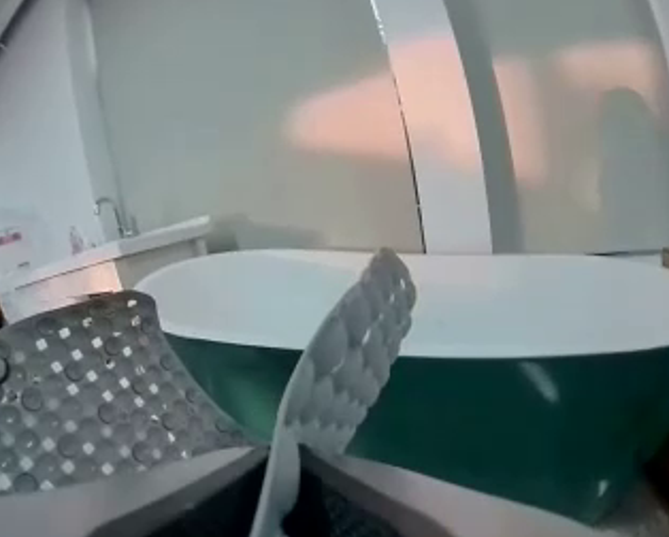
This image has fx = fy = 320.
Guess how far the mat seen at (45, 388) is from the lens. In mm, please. 214 mm
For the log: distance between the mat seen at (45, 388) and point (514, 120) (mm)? 1325 mm
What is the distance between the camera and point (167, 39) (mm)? 1257 mm
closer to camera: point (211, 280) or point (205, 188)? point (211, 280)
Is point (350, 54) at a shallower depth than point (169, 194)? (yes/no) yes
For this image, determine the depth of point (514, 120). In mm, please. 995 mm
